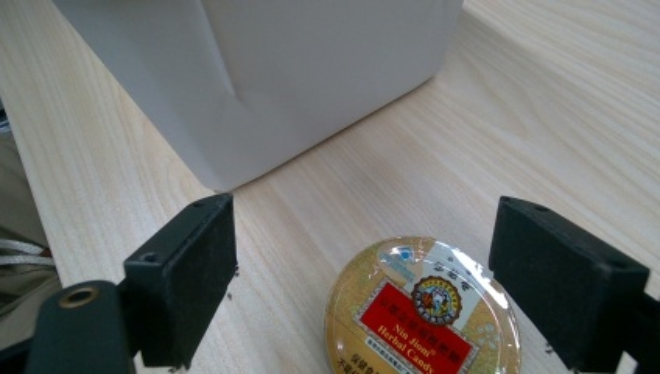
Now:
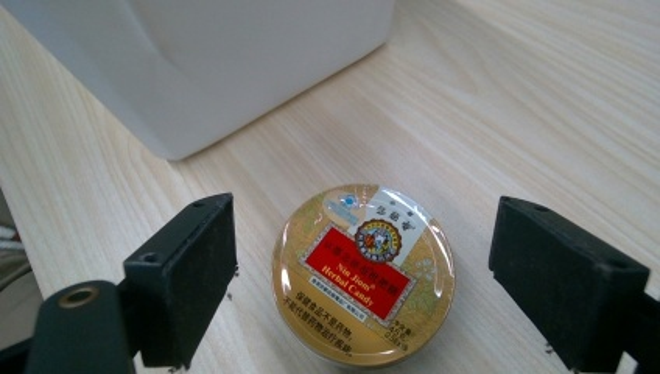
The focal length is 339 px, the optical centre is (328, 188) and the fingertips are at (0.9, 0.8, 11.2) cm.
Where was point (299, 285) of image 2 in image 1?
[354, 346]
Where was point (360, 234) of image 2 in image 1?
[417, 292]
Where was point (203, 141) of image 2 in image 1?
[250, 174]
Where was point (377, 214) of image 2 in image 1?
[434, 270]
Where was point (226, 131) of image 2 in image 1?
[272, 165]
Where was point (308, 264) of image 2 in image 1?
[363, 322]
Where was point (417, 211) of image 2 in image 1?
[477, 269]
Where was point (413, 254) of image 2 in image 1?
[474, 318]
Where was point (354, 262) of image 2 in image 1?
[412, 324]
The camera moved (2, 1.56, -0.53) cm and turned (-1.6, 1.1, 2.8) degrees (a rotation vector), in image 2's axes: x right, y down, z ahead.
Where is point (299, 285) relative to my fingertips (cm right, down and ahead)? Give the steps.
Same point in image 1: (354, 346)
Lens distortion: small
With the camera's turn undone = (354, 346) rotated by (1.6, -1.1, -2.8) degrees = (355, 333)
Shift in x = 355 - 299 = 56 px
Pixels from centre = 355 - 328 = 27 px
Depth = (focal length × move right - pixels from centre × move ahead) / shift = (339 × 2 - 27 × (-0.53)) / 56 = (678 - (-14.31)) / 56 = 692.31 / 56 = 12.4 cm
Right of the camera = (x - centre x) × depth / focal length = (299 - 328) × 12.4 / 339 = -1.1 cm
Down from the camera = (y - centre y) × depth / focal length = (285 - 188) × 12.4 / 339 = 3.5 cm
Offset = (right, down, depth) - fingertips = (-1.1, 3.5, 12.4) - (0.9, 0.8, 11.2) = (-2.0, 2.7, 1.2) cm
Would closing now pinch that exact spot? no
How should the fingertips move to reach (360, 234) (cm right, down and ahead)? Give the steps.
Same point in image 1: (417, 292)
Lens distortion: small
With the camera's turn undone = (417, 292) rotated by (1.6, -1.1, -2.8) degrees = (414, 277)
Shift in x = 414 - 360 = 54 px
Pixels from centre = 414 - 328 = 86 px
Depth = (focal length × move right - pixels from centre × move ahead) / shift = (339 × 2 - 86 × (-0.53)) / 54 = (678 - (-45.58)) / 54 = 723.58 / 54 = 13.4 cm
Right of the camera = (x - centre x) × depth / focal length = (360 - 328) × 13.4 / 339 = 1.3 cm
Down from the camera = (y - centre y) × depth / focal length = (234 - 188) × 13.4 / 339 = 1.8 cm
Offset = (right, down, depth) - fingertips = (1.3, 1.8, 13.4) - (0.9, 0.8, 11.2) = (0.4, 1.0, 2.2) cm
Would closing now pinch that exact spot? no
